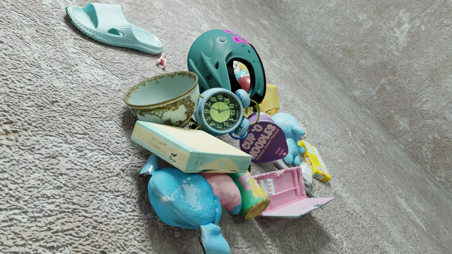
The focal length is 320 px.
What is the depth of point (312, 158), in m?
1.09
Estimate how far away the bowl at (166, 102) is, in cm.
69.0
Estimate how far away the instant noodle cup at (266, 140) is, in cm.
90.2
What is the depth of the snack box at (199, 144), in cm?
61.0
